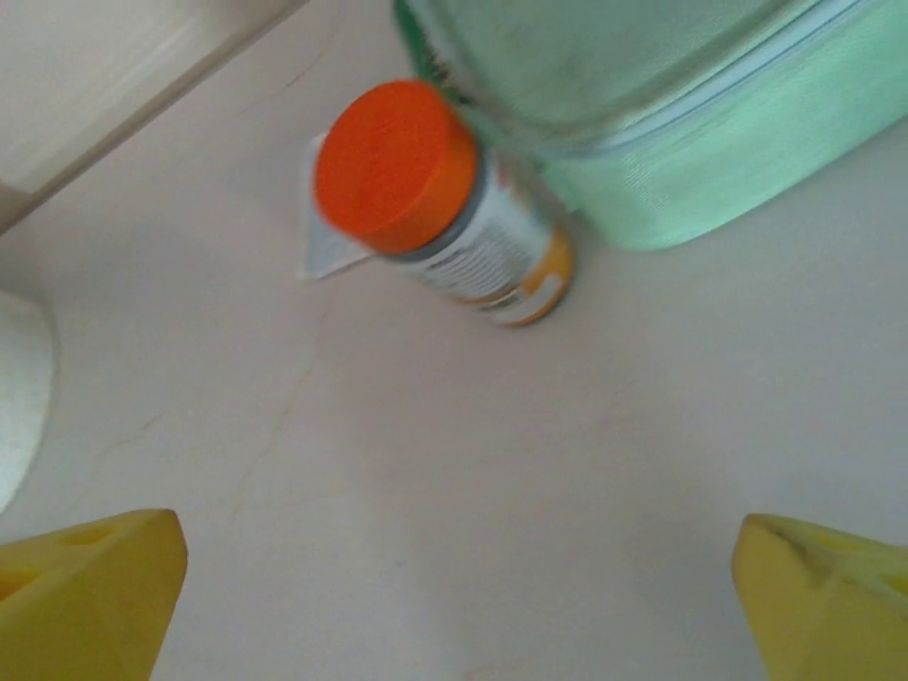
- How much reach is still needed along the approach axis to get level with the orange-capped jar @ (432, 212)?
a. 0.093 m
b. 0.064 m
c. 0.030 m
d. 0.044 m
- a
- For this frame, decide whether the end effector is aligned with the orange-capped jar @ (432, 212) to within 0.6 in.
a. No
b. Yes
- a
